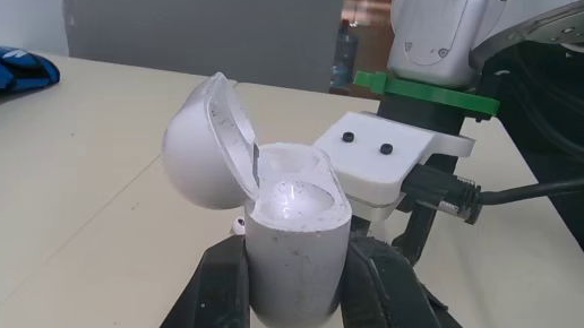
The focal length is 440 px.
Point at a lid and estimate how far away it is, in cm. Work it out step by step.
Location: (208, 141)
Endpoints: (188, 99), (233, 207)
Apparent size = √((233 - 188)² + (207 - 99)²) = 117 px
True size ≈ 2.3 cm
Depth = focal length · true size / apparent size = 440 · 2.3 / 117 = 8.6 cm
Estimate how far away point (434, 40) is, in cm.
21.2
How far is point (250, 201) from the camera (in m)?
0.08
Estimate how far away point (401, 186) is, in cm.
19.8
